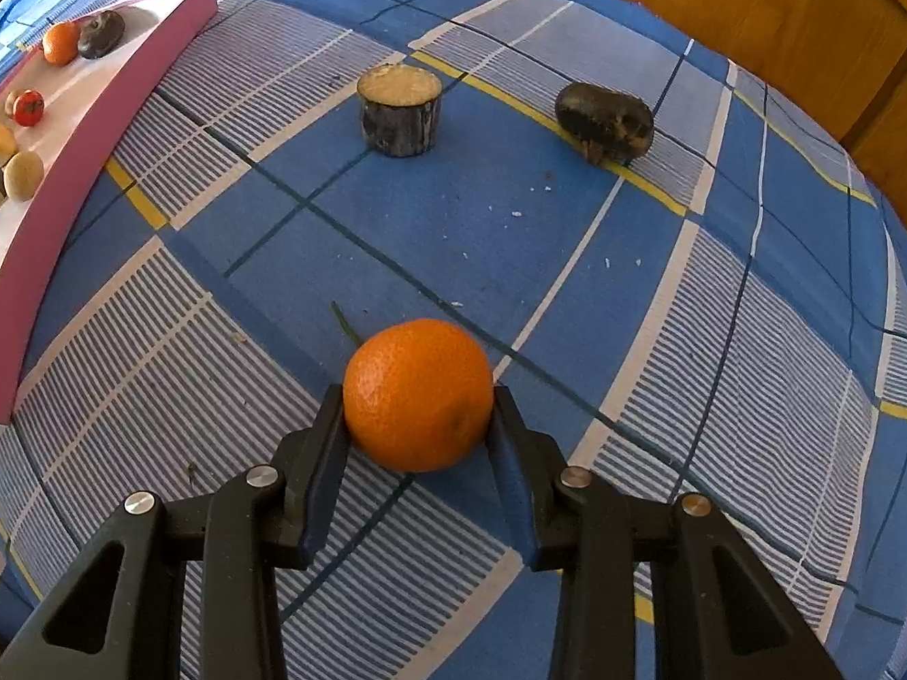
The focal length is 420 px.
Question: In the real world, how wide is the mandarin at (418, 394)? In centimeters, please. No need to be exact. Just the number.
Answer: 4

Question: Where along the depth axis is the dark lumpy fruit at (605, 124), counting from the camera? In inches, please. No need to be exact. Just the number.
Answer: 6

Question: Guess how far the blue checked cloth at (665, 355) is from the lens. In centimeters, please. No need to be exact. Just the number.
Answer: 13

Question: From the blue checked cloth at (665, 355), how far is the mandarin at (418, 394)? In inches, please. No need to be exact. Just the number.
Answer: 4

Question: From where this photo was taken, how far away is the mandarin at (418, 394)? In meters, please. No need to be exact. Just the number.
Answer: 0.10

